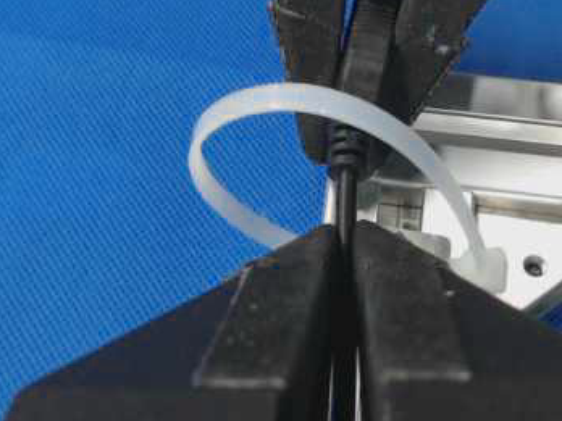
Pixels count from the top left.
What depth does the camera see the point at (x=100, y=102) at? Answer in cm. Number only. 23.3
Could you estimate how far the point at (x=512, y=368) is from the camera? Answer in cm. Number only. 9.5
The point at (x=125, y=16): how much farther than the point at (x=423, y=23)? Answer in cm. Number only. 8.8
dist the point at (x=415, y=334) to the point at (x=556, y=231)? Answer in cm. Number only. 9.3
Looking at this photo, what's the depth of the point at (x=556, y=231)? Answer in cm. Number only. 19.0
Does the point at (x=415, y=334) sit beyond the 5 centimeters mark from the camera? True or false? True
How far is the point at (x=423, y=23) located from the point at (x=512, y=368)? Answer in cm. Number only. 7.5
